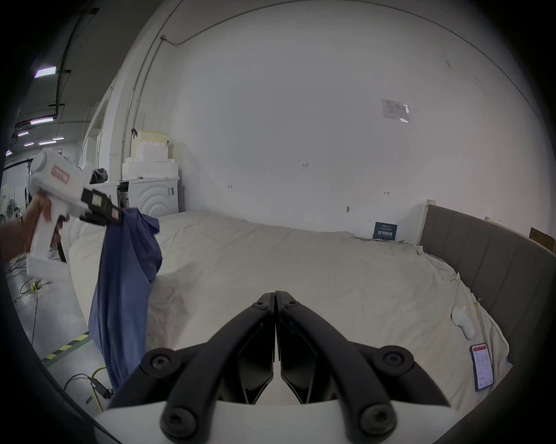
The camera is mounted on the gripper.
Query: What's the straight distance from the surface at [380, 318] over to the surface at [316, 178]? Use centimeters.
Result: 97.7 centimeters
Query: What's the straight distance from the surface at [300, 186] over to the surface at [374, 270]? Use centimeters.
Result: 78.7 centimeters
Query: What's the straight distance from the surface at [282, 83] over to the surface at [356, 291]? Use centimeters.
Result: 148.2 centimeters
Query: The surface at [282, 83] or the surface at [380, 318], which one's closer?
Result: The surface at [380, 318]
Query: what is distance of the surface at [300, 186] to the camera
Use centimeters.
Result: 117.9 centimeters
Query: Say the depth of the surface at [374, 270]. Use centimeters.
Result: 58.8 centimeters
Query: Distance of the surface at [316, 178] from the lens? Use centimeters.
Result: 112.8 centimeters
